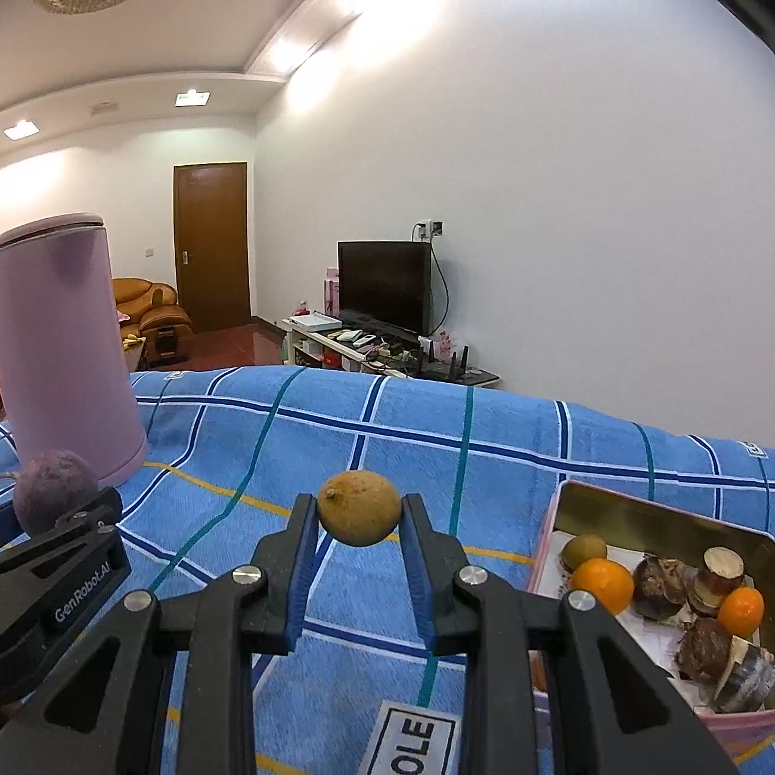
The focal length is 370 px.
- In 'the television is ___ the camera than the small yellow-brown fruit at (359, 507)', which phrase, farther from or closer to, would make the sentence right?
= farther from
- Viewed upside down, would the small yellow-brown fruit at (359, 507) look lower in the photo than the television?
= no
